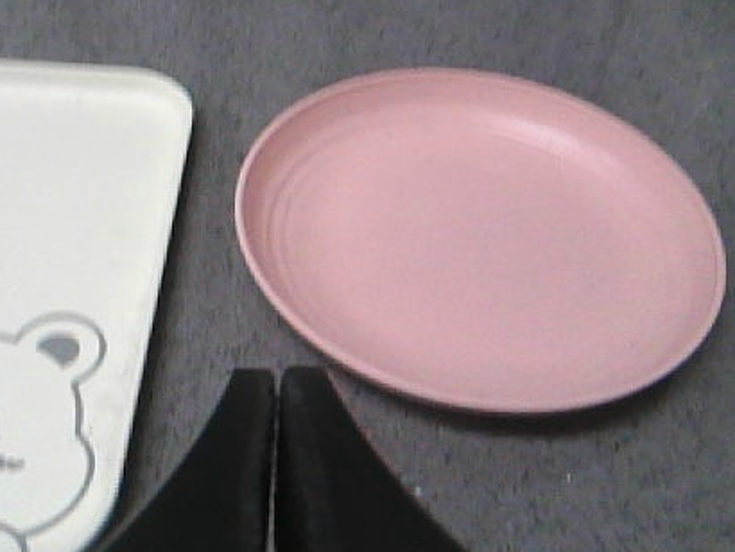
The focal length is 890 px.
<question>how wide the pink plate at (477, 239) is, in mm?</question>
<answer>I'd estimate 196 millimeters.</answer>
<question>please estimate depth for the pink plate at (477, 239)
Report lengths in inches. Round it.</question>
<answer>The camera is 16 inches from the pink plate at (477, 239).</answer>
